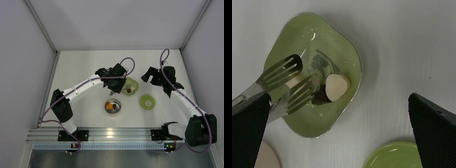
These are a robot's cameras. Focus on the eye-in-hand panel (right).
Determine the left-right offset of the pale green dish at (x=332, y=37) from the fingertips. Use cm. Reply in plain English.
For the fingers to line up with the pale green dish at (x=332, y=37), the hand should shift 1.0 cm left.
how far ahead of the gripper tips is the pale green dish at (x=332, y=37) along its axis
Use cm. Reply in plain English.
Only counting the approach direction, the pale green dish at (x=332, y=37) is forward of the fingertip plane by 14.7 cm.
